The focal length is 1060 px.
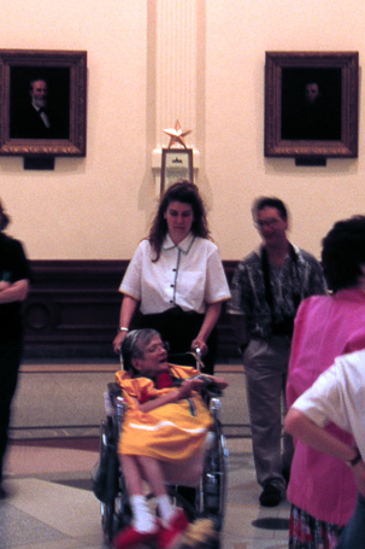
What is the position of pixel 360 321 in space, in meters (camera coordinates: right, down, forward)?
(0.54, 0.14, 3.23)

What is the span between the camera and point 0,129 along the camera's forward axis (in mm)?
11161

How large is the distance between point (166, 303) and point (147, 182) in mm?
5885

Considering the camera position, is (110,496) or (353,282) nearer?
(353,282)

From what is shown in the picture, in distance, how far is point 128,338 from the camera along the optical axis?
5.17m

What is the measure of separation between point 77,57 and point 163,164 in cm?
149

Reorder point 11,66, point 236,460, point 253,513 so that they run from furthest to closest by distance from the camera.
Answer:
point 11,66, point 236,460, point 253,513

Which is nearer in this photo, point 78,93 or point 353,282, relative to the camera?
point 353,282

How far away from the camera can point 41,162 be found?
446 inches

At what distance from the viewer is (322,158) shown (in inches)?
451

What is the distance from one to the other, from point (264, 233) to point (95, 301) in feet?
18.6

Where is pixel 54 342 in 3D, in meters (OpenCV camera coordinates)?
(-1.38, 0.73, 11.49)

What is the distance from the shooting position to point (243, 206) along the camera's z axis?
37.8ft

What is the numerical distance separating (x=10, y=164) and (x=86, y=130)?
893 mm

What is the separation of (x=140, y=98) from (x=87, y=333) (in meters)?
2.62

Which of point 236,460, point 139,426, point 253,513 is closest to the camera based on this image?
point 139,426

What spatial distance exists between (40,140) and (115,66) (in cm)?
114

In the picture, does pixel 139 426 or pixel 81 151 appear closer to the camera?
pixel 139 426

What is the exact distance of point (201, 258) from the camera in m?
5.76

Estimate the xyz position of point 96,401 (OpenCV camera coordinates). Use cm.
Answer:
(-74, 109, 918)

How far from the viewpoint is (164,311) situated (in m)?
5.68

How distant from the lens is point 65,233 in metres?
11.4

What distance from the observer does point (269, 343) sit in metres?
6.12
